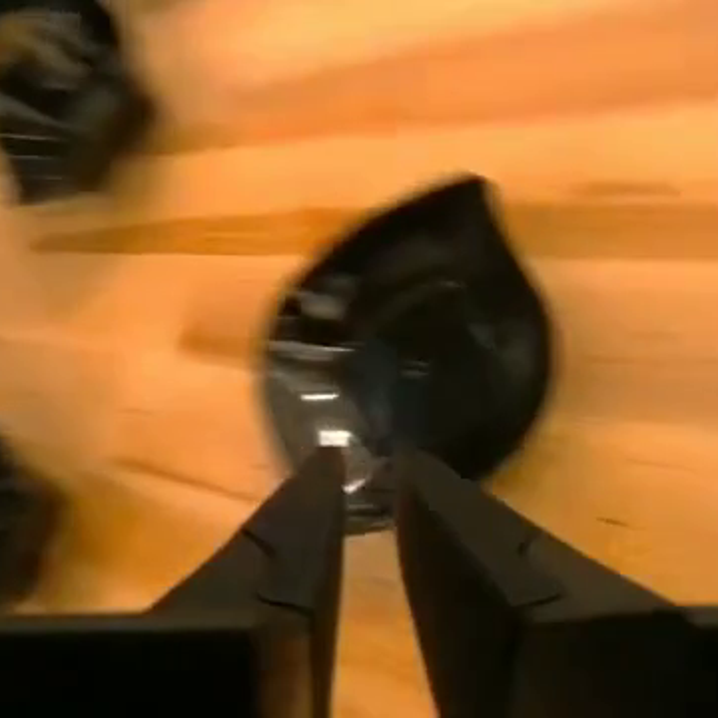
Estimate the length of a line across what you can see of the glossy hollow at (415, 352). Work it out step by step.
Physical span ≈ 7.7 cm
Endpoints: (274, 423), (535, 293)
Span in the image = √((535 - 274)² + (423 - 293)²) = 292 px
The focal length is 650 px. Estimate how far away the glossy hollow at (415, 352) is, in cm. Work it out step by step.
Distance from the camera = focal length · physical span / span in the image = 650 · 7.7 / 292 = 17.1 cm
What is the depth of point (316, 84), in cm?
23.8
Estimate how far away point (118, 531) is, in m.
0.256
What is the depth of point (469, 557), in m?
0.068
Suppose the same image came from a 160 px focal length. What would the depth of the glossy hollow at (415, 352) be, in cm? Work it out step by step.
Distance from the camera = focal length · physical span / span in the image = 160 · 7.7 / 292 = 4.2 cm
